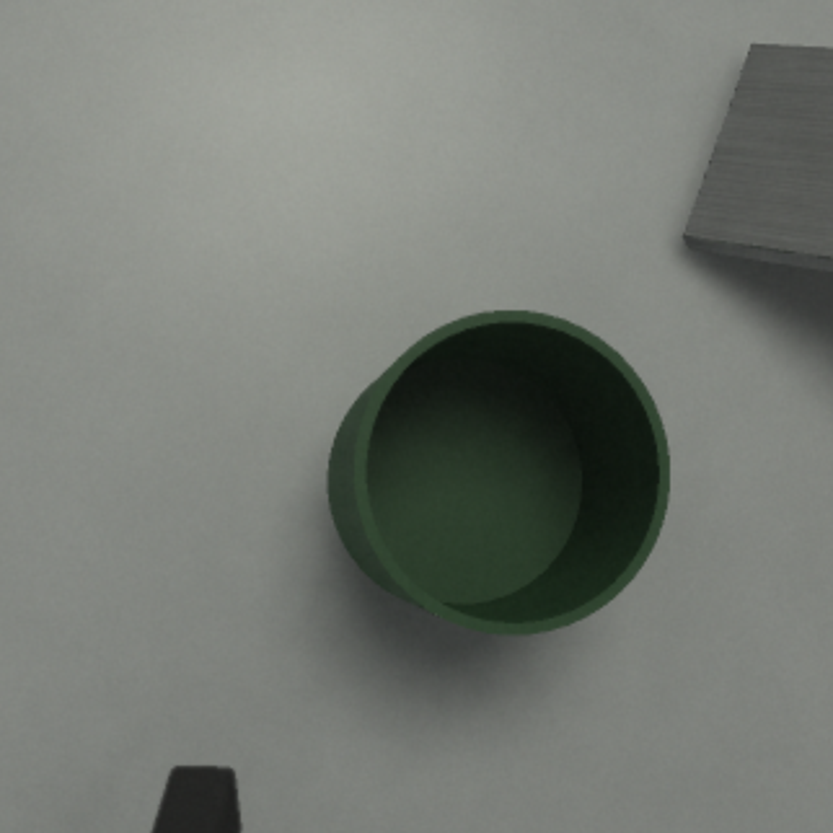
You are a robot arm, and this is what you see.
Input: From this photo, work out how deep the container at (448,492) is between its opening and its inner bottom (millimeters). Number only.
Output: 46
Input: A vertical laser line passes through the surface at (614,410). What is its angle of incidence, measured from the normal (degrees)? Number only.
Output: 90
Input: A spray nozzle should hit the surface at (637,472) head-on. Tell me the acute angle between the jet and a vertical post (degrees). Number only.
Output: 90
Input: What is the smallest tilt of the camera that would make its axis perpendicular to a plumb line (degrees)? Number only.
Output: 79
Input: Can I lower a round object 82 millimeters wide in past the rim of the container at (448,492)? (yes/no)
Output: No
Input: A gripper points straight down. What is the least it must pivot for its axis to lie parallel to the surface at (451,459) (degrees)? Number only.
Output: 90
